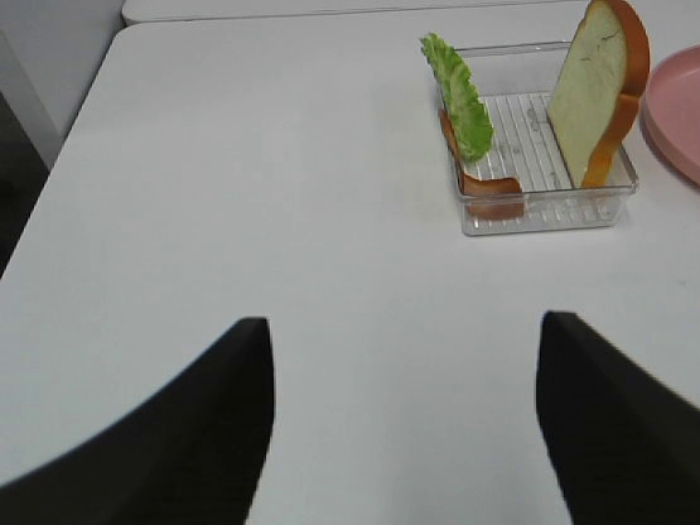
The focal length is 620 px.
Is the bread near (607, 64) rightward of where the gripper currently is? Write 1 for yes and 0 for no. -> 1
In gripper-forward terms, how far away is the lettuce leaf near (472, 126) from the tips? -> ~0.410 metres
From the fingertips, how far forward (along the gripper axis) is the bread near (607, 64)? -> ~0.360 metres
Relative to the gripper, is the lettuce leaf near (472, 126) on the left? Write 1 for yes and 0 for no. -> 0
